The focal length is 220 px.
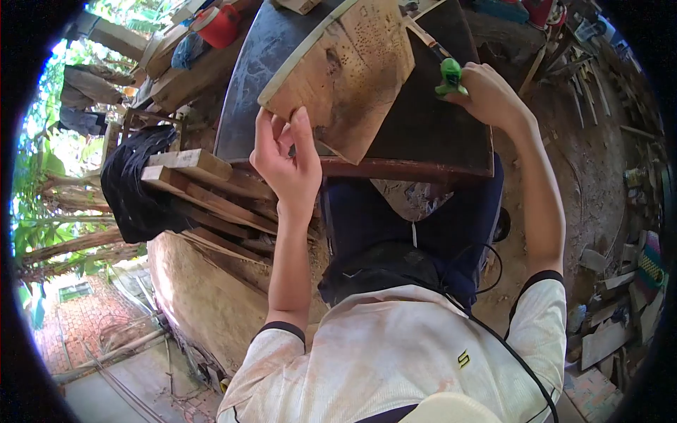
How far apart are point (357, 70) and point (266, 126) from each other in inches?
5.64

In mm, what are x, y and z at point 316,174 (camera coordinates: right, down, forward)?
(-30, -51, 249)

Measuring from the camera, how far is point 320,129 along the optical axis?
251 mm

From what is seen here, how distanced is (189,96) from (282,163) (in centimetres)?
143.3

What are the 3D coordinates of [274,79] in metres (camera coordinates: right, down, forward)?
(-0.067, -0.137, 0.174)

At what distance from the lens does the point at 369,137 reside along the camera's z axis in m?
0.357

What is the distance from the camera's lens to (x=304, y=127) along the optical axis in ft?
0.698

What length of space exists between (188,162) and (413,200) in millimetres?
975

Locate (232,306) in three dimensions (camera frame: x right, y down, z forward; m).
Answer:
(-0.781, 0.621, 1.300)

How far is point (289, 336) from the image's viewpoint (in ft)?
1.037

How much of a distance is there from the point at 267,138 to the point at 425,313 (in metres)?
0.357

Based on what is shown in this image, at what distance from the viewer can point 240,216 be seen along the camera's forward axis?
0.637 metres

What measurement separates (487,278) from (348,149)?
114.7 cm

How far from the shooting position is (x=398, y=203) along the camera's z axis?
1.070 m

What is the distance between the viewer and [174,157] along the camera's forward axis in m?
0.364

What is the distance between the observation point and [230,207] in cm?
60.8

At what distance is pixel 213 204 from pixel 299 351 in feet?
1.503

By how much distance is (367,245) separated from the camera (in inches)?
20.07
